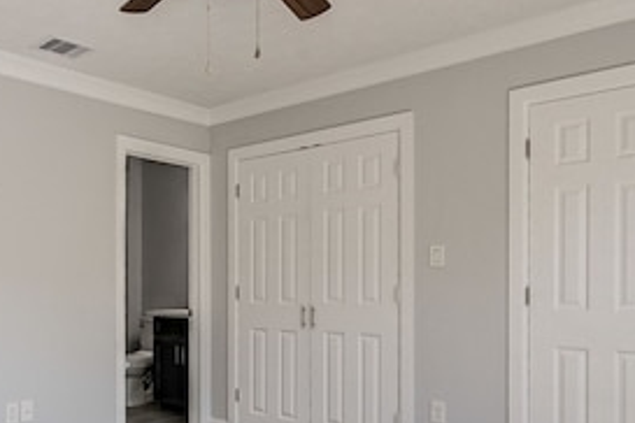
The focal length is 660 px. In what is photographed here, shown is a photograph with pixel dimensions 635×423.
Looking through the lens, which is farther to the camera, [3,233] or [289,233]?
[289,233]

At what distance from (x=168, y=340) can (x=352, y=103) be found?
2.64 m

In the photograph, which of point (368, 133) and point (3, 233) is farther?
point (368, 133)

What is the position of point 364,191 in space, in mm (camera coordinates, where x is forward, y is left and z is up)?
(4287, -252, 106)

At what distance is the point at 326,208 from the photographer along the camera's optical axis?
4422 mm

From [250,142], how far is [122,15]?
5.71 ft

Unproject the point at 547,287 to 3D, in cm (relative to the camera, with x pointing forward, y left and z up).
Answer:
(362, -112, -41)

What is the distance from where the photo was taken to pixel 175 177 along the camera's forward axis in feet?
21.2

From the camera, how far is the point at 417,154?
4078mm

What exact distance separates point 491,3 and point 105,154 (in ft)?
7.71

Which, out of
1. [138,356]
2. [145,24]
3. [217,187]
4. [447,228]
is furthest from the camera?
[138,356]

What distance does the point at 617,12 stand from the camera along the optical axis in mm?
3535

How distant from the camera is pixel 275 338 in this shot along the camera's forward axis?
15.1ft

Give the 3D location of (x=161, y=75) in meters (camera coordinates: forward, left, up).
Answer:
(4.13, 0.99, 0.84)

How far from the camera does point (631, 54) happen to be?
3.52 m

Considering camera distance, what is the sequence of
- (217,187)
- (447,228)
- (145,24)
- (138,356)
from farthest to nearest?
(138,356) > (217,187) > (447,228) > (145,24)

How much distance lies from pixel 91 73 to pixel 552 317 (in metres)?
2.94

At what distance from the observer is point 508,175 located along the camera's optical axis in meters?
3.78

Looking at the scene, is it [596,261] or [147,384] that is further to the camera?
[147,384]

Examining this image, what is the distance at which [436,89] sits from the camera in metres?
4.05

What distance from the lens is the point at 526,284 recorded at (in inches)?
144

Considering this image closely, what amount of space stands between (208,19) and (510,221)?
1875mm

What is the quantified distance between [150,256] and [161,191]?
681 millimetres
